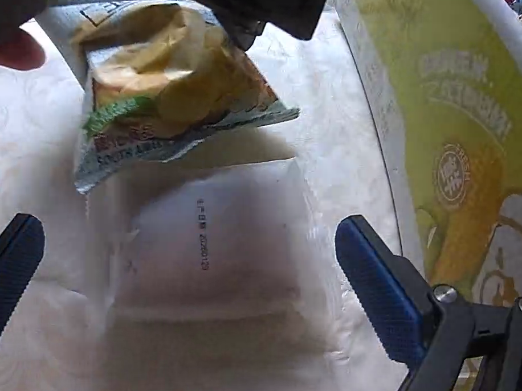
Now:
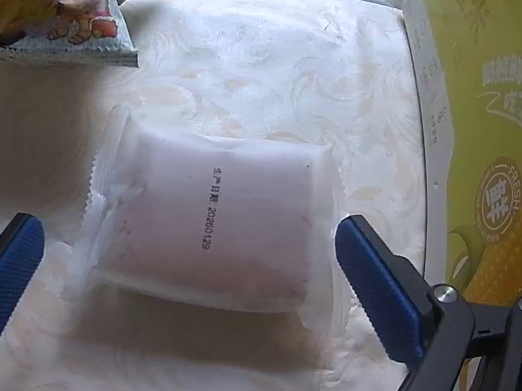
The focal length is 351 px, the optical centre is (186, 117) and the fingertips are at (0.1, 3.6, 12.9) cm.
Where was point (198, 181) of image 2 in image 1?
[185, 213]
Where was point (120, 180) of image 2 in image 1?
[117, 228]
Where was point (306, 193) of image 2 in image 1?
[281, 204]
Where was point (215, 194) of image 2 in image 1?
[203, 222]
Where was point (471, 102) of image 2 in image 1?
[414, 93]
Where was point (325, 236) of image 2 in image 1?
[305, 237]
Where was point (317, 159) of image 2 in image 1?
[284, 173]
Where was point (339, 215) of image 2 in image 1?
[314, 217]
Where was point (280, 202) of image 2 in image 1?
[260, 217]
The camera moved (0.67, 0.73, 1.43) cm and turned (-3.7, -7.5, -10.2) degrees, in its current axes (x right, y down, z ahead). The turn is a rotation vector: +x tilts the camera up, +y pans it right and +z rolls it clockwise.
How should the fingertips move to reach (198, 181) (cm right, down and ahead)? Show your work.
Same point in image 1: (185, 213)
Lens distortion: small
With the camera's turn undone = (185, 213) rotated by (3.7, 7.5, 10.2) degrees = (216, 192)
Parallax in x = 216 - 198 = 18 px
Pixels from centre = 216 - 186 = 30 px
Depth = (focal length · move right - pixels from centre · move ahead) / parallax = (351 · 0.67 - 30 · 1.43) / 18 = (235.17 - 42.9) / 18 = 192.27 / 18 = 10.7 cm
Right of the camera = (x - centre x) · depth / focal length = (198 - 186) · 10.7 / 351 = 0.4 cm
Down from the camera = (y - centre y) · depth / focal length = (181 - 117) · 10.7 / 351 = 2.0 cm
From the fingertips = (right, down, depth) - fingertips = (0.4, 2.0, 10.7) - (0.1, 3.6, 12.9) = (0.3, -1.6, -2.2) cm
Is that point where the fingertips would close? no
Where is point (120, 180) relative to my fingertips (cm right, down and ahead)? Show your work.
Same point in image 1: (117, 228)
Lens distortion: too large to triangulate
Depth ≈ 11.8 cm
Right of the camera = (x - centre x) · depth / focal length = (120 - 186) · 11.8 / 351 = -2.2 cm
Down from the camera = (y - centre y) · depth / focal length = (180 - 117) · 11.8 / 351 = 2.1 cm
From the fingertips = (right, down, depth) - fingertips = (-2.2, 2.1, 11.8) - (0.1, 3.6, 12.9) = (-2.3, -1.5, -1.1) cm
Is that point where the fingertips would close? maybe
